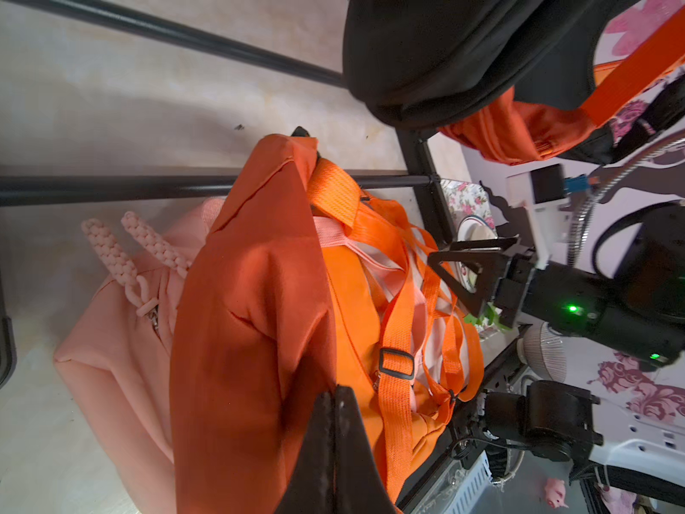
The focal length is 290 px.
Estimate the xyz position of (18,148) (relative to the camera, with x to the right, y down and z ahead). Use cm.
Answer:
(-24.6, -7.7, 20.3)

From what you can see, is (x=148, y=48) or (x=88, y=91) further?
(x=148, y=48)

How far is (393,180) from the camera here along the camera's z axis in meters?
0.453

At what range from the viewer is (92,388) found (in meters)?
0.177

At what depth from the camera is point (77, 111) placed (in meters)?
0.230

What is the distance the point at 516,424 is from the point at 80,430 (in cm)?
51.8

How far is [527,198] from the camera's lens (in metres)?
0.283

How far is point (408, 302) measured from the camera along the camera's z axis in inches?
15.53

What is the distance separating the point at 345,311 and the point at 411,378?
0.115m

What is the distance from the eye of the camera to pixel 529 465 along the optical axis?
1.839 feet

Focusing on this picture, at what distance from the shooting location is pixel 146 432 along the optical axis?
193 millimetres

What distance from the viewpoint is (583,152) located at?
31.4 centimetres

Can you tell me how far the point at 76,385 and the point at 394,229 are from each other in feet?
1.133

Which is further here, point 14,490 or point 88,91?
point 88,91

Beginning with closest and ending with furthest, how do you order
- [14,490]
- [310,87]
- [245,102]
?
[14,490]
[245,102]
[310,87]

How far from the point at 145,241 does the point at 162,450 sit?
0.139 m

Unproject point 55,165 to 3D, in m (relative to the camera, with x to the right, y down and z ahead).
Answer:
(-0.229, -0.068, 0.215)
